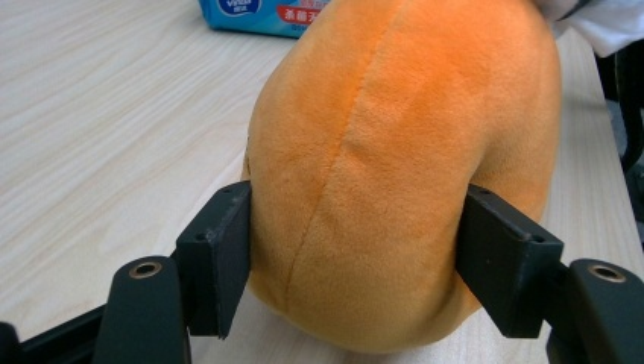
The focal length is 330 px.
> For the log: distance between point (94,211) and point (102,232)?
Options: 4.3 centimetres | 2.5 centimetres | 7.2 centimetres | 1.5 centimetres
1.5 centimetres
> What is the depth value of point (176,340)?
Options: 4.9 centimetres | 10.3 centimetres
4.9 centimetres
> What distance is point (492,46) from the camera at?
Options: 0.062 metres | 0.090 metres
0.090 metres
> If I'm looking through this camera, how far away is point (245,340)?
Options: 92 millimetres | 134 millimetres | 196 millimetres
134 millimetres
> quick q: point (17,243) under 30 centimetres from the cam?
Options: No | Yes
Yes
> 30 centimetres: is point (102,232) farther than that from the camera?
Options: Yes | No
No
